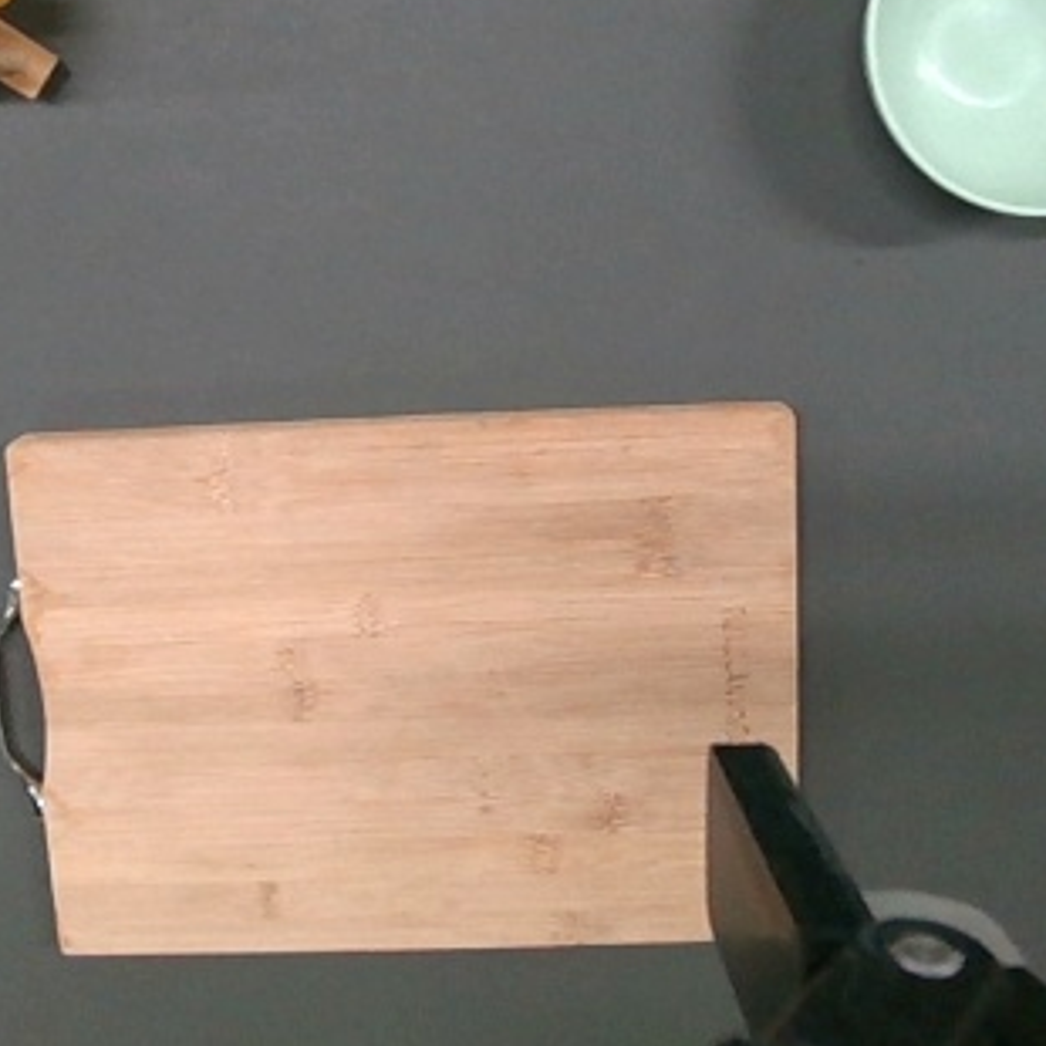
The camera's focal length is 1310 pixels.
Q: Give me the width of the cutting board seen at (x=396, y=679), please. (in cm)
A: 32.3 cm
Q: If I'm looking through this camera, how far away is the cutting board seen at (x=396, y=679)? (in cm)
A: 55.9 cm
